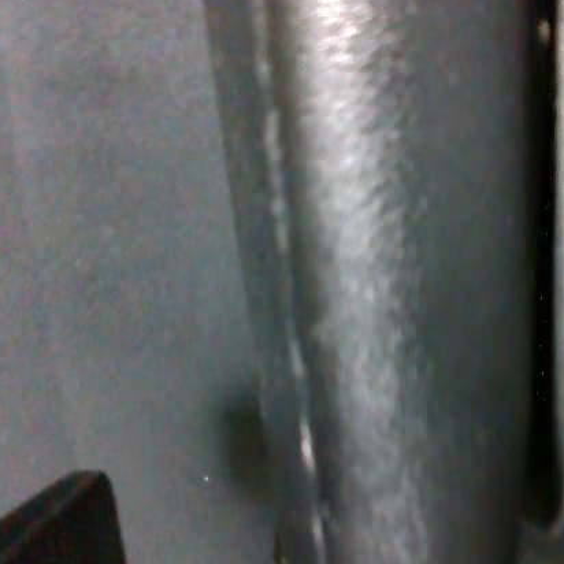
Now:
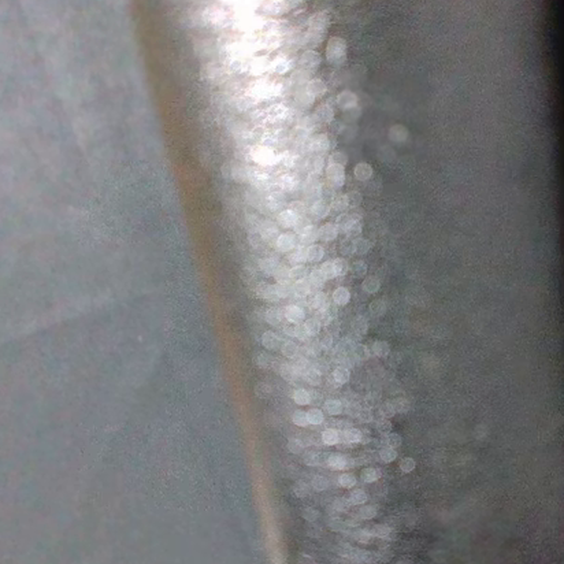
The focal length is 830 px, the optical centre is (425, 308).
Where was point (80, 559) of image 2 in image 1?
out of view
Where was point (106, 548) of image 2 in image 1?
out of view
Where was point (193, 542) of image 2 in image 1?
out of view
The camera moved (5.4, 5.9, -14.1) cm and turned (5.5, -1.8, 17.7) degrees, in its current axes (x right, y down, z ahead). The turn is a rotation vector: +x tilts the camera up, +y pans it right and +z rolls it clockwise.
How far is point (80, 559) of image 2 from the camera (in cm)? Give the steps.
Same point in image 1: out of view, so can't triangulate
Estimated depth ≈ 32.2 cm
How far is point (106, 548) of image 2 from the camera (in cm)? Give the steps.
Same point in image 1: out of view, so can't triangulate
Estimated depth ≈ 32.2 cm
